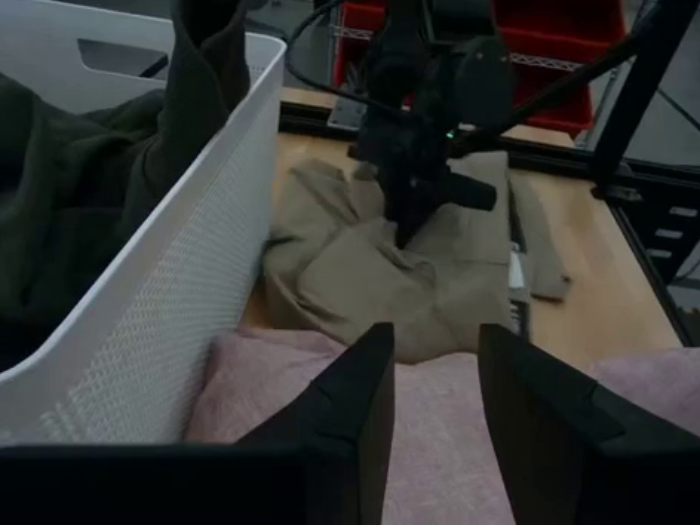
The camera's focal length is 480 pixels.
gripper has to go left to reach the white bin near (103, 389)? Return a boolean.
True

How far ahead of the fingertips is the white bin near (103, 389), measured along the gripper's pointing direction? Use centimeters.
6.3 cm

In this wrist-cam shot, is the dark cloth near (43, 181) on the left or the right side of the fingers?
Left

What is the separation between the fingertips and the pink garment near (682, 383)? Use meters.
0.249 m

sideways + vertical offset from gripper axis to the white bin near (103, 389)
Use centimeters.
12.6 cm left, 5.5 cm down

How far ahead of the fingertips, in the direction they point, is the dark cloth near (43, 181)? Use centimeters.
17.8 cm

